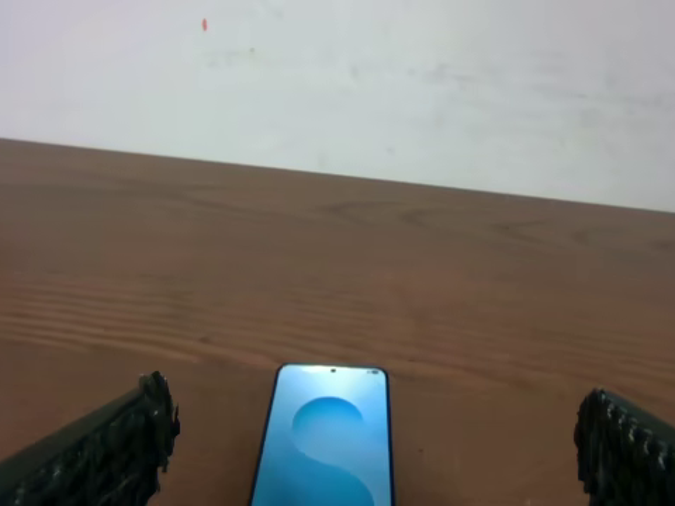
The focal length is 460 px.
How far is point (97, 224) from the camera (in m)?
0.449
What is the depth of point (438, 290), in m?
0.417
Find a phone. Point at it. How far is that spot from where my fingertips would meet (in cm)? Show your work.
Where the fingertips would meet: at (371, 415), depth ≈ 9.5 cm
Phone: at (324, 463), depth ≈ 25.2 cm
Forward = object depth - fingertip depth = 25.2 - 9.5 = 15.7 cm
Right of the fingertips ≈ -2.8 cm
Down from the fingertips ≈ 8.2 cm
Straight-line distance = sqrt(forward^2 + right^2 + down^2) = sqrt(15.7^2 + (-2.8)^2 + 8.2^2) = 17.9 cm
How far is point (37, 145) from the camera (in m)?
0.594
